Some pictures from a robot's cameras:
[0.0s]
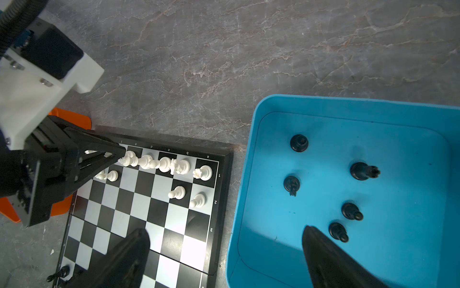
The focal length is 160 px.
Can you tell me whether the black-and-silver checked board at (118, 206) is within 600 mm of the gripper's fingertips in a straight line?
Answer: Yes.
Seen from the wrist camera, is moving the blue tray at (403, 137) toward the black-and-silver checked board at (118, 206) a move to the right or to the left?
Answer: left
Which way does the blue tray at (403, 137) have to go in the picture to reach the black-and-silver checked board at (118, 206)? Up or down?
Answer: down
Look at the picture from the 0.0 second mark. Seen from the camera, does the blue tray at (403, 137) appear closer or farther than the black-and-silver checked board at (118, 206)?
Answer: closer
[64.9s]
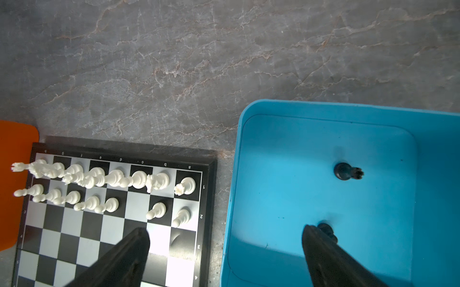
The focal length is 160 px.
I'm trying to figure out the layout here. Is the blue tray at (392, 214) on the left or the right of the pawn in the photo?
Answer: right
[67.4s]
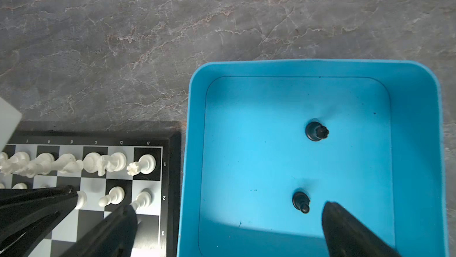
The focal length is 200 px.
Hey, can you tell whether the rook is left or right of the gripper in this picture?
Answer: right
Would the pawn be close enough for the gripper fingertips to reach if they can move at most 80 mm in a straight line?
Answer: No.
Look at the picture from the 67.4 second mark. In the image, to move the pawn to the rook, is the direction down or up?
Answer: up
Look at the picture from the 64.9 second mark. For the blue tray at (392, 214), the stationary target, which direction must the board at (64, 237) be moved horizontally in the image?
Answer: right
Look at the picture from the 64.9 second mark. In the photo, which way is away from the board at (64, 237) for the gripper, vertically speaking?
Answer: up
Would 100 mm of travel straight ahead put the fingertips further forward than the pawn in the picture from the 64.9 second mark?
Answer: Yes.
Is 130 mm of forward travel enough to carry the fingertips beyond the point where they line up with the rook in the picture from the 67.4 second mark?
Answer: Yes.
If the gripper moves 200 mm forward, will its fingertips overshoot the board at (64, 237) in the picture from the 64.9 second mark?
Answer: Yes.
